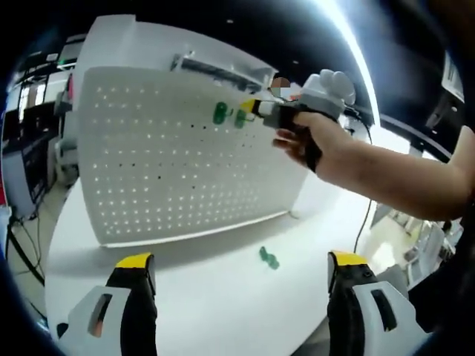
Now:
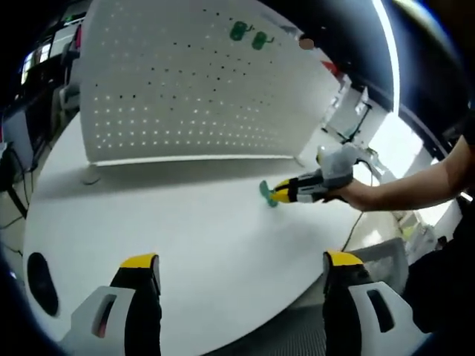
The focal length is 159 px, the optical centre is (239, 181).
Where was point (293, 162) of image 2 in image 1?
[288, 216]
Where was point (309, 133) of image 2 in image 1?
[299, 186]
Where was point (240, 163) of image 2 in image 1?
[238, 232]
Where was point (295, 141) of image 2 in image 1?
[286, 198]
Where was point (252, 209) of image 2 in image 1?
[256, 275]
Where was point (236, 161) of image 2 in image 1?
[235, 230]
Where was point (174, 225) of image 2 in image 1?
[190, 300]
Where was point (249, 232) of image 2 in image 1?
[256, 296]
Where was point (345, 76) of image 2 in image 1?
hidden
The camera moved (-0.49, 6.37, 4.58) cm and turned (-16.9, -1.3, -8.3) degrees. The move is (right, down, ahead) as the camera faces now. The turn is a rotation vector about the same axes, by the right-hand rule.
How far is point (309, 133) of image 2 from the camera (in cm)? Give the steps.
In image 1: (299, 186)
Lens distortion: too large to triangulate
Depth ≈ 55.7 cm
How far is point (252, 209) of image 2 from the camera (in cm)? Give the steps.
In image 1: (256, 275)
Lens distortion: too large to triangulate
Depth ≈ 33.6 cm
